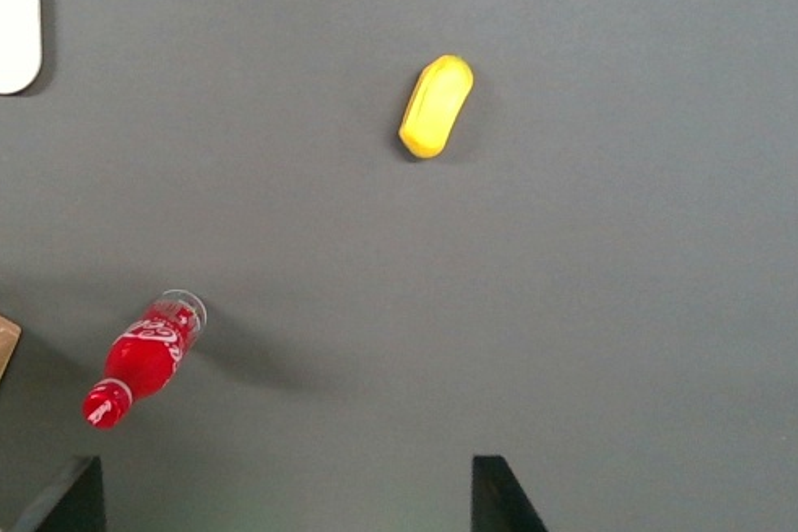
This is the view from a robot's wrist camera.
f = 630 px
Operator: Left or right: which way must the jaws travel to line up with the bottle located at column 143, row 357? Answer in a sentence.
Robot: With respect to the fingers, the bottle located at column 143, row 357 is located on the left.
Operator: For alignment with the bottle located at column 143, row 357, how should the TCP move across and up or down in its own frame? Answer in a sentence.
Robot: Aligning the claw with the bottle located at column 143, row 357 in the gripper's own frame takes 0.123m left and 0.065m down.
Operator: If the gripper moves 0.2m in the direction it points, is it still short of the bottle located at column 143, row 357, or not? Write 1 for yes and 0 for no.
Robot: 1
